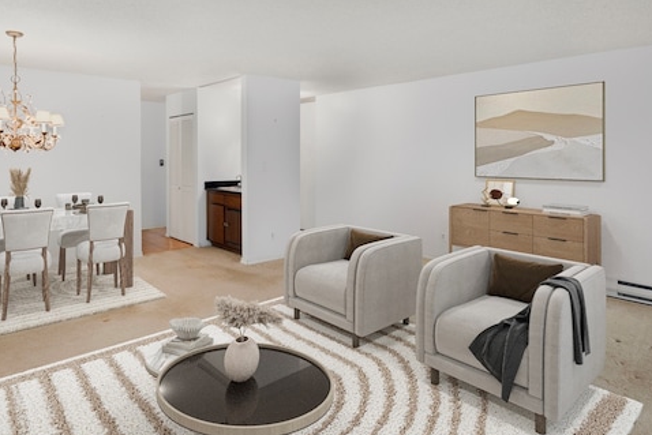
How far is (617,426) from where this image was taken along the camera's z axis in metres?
2.48

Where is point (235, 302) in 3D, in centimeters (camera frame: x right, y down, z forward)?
(-46, 43, 235)

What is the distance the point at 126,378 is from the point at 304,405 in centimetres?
147

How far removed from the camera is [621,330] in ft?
12.9

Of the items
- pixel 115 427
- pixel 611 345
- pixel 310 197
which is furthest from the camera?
pixel 310 197

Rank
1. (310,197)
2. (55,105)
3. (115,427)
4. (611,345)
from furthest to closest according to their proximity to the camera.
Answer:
(310,197), (55,105), (611,345), (115,427)

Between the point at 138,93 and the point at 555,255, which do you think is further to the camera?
the point at 138,93

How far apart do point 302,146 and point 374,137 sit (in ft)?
6.66

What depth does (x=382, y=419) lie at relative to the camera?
2479 mm

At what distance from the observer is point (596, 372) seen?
276cm

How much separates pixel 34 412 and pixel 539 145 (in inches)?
208

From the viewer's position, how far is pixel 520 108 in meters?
5.54

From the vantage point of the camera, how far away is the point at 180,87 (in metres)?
7.00

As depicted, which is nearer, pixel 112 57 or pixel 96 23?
pixel 96 23

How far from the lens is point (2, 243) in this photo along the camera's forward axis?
4.68 metres

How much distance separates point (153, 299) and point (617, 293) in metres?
4.65

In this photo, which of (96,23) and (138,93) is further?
(138,93)

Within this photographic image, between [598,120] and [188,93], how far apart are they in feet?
18.2

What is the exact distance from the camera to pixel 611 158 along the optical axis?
16.1ft

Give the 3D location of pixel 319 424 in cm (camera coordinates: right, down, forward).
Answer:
(-4, 108, 242)

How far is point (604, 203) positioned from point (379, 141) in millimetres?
3098

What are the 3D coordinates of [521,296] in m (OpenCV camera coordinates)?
(1.23, 0.50, 3.03)

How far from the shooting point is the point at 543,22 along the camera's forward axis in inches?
151
